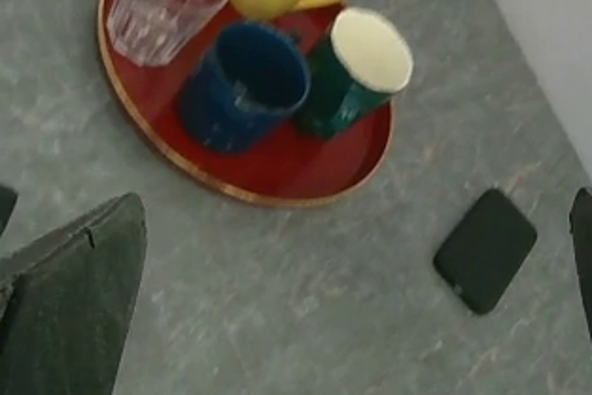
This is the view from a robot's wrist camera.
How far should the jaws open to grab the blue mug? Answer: 0.08 m
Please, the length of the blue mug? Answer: 0.11 m
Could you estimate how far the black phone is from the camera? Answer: 0.74 m
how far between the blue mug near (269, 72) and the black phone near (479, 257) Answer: 0.28 m
